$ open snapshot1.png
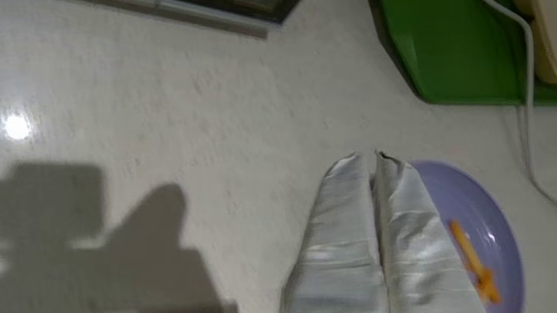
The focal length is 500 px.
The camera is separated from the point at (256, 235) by 0.37 m.
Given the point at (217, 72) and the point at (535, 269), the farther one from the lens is the point at (535, 269).
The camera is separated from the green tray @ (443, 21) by 0.55 m.
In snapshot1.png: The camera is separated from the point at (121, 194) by 0.34 m.
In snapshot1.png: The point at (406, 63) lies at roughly 0.48 m from the camera.
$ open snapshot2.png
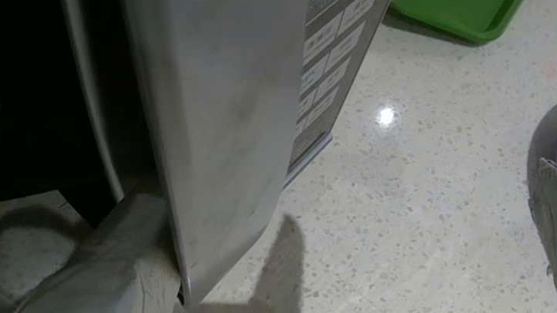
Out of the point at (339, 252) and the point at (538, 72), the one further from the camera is the point at (538, 72).
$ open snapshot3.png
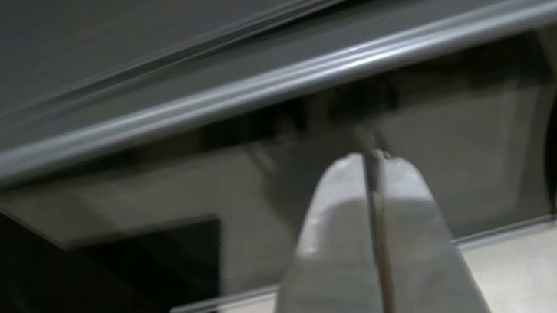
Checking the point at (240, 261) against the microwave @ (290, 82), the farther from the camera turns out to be the point at (240, 261).
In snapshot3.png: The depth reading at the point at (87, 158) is 0.28 m.
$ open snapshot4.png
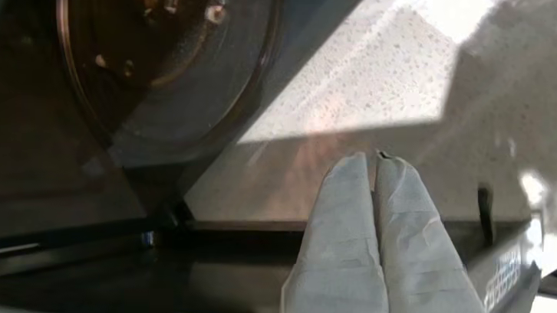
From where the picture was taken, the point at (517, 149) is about 0.33 m away.
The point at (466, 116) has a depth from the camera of 0.35 m.
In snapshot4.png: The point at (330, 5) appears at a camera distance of 0.40 m.
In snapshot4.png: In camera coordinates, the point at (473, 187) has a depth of 0.36 m.
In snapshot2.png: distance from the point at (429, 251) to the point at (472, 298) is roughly 0.04 m
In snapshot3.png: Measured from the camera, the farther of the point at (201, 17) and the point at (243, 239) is the point at (243, 239).
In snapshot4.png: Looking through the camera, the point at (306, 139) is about 0.44 m away.
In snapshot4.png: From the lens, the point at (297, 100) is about 0.44 m away.
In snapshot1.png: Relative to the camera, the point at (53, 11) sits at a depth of 0.37 m.
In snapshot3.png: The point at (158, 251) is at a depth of 0.38 m.
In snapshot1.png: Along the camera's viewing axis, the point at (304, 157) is 0.41 m out.
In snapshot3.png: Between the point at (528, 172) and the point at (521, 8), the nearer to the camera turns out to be the point at (521, 8).
